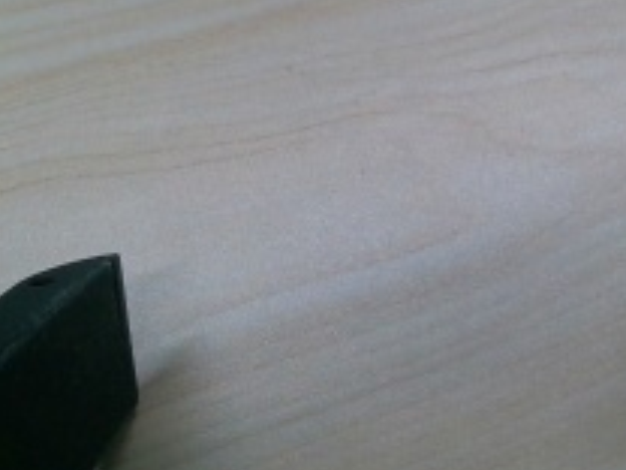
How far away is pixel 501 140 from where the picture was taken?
11.6 centimetres

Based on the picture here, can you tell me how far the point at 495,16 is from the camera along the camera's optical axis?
0.426 ft

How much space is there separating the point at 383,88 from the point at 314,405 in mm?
61

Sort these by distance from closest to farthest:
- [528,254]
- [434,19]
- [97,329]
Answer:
[97,329] → [528,254] → [434,19]

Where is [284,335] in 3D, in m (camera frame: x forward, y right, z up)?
(0.103, -0.004, -0.016)

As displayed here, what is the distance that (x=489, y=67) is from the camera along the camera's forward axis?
0.124 m

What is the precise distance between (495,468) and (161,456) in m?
0.048

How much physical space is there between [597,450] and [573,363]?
0.043ft

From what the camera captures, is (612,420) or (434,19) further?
(434,19)

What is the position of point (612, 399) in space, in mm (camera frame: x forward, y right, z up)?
(93, 45, -25)

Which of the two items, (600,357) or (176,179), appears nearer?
(600,357)

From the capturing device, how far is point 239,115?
0.124 meters

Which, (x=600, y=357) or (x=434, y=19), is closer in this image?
(x=600, y=357)

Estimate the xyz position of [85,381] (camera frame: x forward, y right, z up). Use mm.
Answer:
(80, -27, -17)

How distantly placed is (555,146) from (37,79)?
9.9cm

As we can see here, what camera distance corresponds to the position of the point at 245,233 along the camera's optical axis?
11.3 cm

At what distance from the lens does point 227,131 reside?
4.84 inches

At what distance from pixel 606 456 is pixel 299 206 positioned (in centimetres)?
6.3

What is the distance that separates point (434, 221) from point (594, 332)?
3.2 centimetres

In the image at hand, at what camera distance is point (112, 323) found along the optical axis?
0.086m

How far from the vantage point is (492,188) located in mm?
111

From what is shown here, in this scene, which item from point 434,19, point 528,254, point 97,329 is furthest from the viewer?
point 434,19

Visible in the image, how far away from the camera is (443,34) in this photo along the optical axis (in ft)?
0.423
